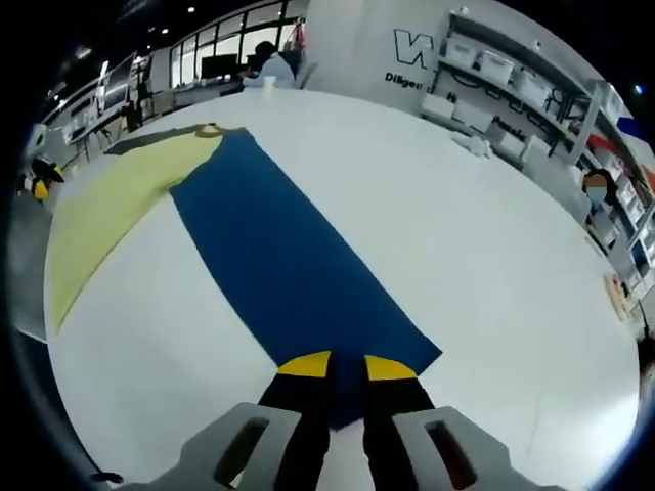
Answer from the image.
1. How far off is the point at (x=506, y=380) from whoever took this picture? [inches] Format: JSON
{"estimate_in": 5}
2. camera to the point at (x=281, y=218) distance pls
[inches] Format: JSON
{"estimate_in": 8}
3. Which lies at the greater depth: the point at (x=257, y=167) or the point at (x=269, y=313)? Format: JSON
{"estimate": "point at (x=257, y=167)"}
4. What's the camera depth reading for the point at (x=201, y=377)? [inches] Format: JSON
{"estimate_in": 4}
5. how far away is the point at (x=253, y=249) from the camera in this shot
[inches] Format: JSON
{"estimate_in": 7}
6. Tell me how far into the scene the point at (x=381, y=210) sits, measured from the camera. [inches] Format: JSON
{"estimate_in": 9}
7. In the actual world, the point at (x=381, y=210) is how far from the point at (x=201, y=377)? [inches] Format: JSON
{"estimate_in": 9}
